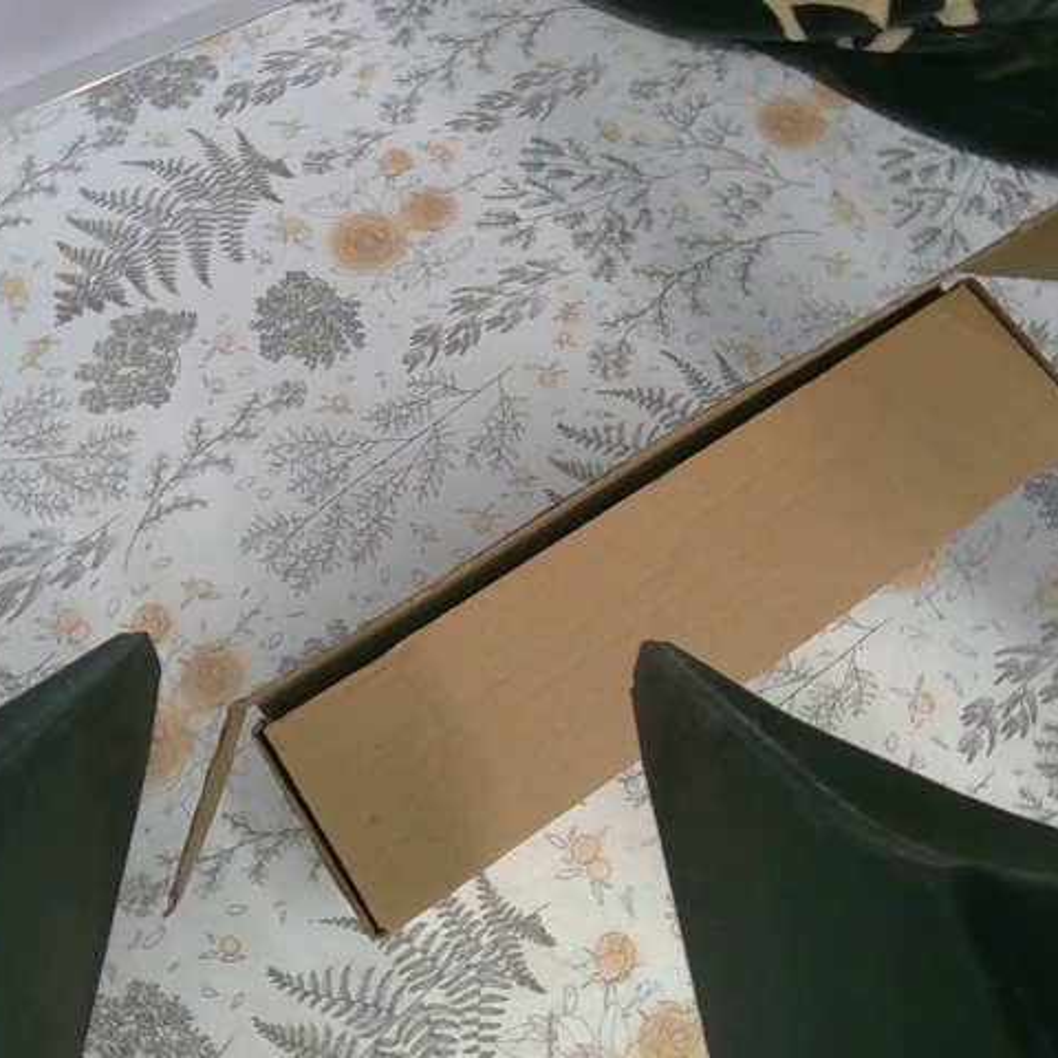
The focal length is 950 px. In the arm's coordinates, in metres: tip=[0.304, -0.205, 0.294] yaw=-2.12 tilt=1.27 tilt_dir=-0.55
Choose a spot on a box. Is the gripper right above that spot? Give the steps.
Box: at (446, 728)
Going straight down, the gripper lands at: (399, 762)
Offset right in the picture: about 0.012 m
Offset up in the picture: about 0.010 m
Picture right, in the arm's axes = (cos(yaw), sin(yaw)) = (cos(-2.12), sin(-2.12)) = (-0.522, -0.853)
Picture up, in the arm's axes = (-sin(yaw), cos(yaw)) = (0.853, -0.522)
Move = offset right * picture right + offset up * picture up = 0.012 * (-0.522, -0.853) + 0.010 * (0.853, -0.522) = (0.002, -0.015) m
New position = tip + move = (0.304, -0.205) + (0.002, -0.015) = (0.306, -0.220) m
Length of the move = sqrt(0.002^2 + (-0.015)^2) = 0.015 m
Lined up (within 0.02 m)? 0.015 < 0.02, so yes
